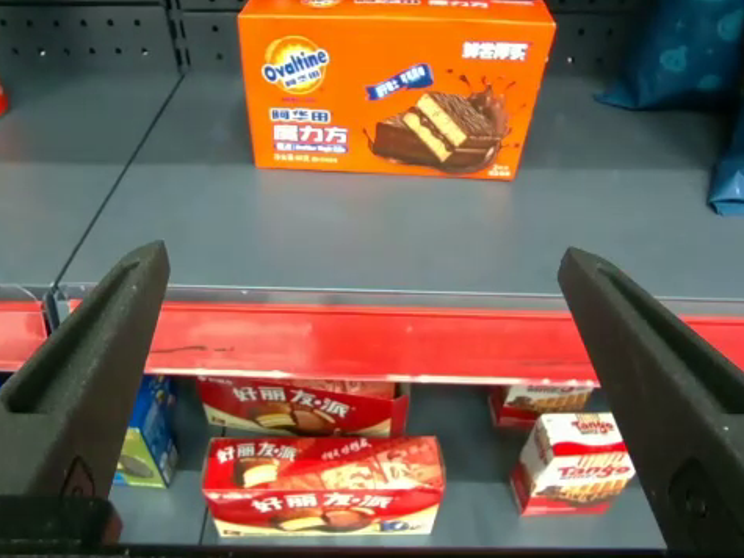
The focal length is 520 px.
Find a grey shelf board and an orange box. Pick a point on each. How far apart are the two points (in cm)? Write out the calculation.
Grey shelf board: pixel (331, 235), depth ≈ 29.6 cm
Orange box: pixel (390, 79), depth ≈ 29.7 cm
Gap in the image plane ≈ 9.7 cm
Depth gap = 29.7 - 29.6 = 0.1 cm
Straight-line distance = √(gap in the image plane² + depth gap²) = √(9.7² + 0.1²) = 9.7 cm
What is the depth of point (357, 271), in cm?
27.3
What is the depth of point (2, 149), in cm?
38.5
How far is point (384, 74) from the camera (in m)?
0.296
